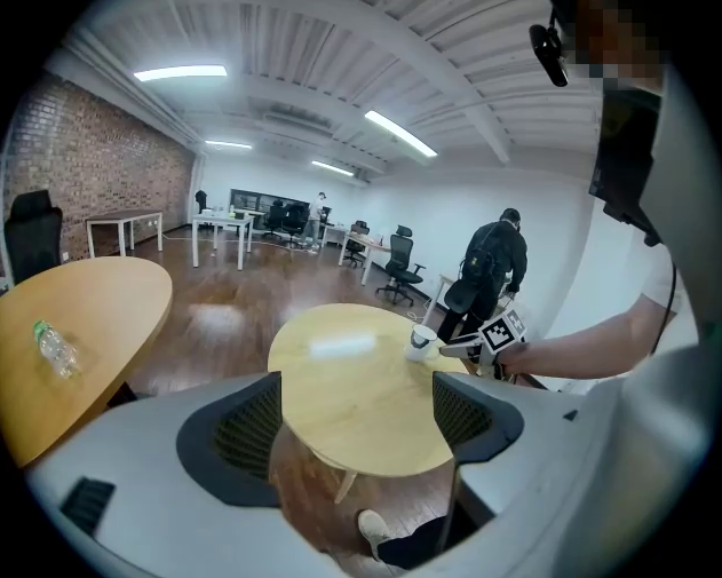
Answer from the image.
**How far is pixel (x=293, y=159) from me, looking through this camera? In feet, please. Just the number.**
14.0

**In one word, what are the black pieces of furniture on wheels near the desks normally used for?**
Sitting

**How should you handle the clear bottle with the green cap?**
Gently, without squeezing it hard.

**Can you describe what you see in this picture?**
I see an office with wooden floors, a brick wall, desks and chairs, a few people, and a hand-held gripper reaching toward a white cup on a round table.

**Range to the mug at (x=419, y=342)? In feet, please. Just the number.**
1.5

